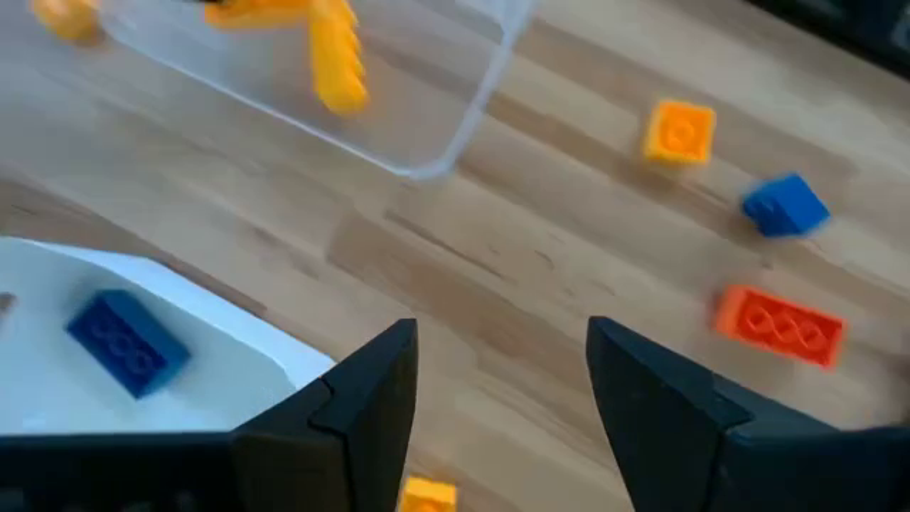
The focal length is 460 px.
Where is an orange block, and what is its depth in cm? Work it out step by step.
Position in the image: (759, 319)
Endpoints: (772, 350), (788, 302)
Size in the image = sqrt((788 - 772)**2 + (350 - 302)**2) = 51 px
Actual size ~ 3.1 cm
Depth = focal length * actual size / size in the image = 460 * 3.1 / 51 = 28.0 cm
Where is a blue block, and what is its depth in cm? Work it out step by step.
Position in the image: (134, 347)
Endpoints: (90, 304), (168, 381)
Size in the image = sqrt((168 - 90)**2 + (381 - 304)**2) = 110 px
Actual size ~ 6.7 cm
Depth = focal length * actual size / size in the image = 460 * 6.7 / 110 = 28.0 cm
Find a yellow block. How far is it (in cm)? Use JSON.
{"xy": [431, 489], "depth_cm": 28.5}
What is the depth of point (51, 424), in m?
0.298
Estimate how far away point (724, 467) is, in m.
0.059
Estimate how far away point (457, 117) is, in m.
0.303
